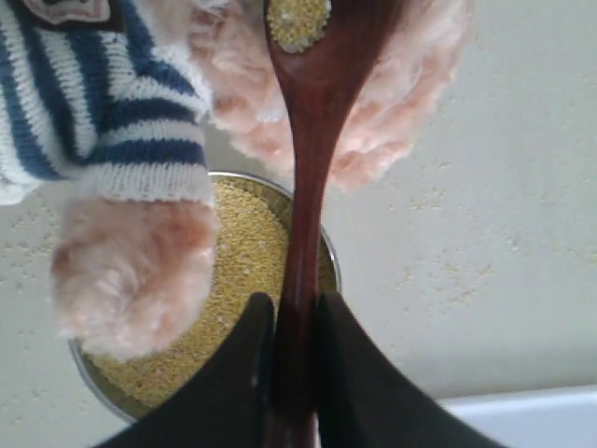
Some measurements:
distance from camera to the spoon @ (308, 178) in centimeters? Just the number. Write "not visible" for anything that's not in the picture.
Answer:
11.1
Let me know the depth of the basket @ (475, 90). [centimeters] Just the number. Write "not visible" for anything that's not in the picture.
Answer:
not visible
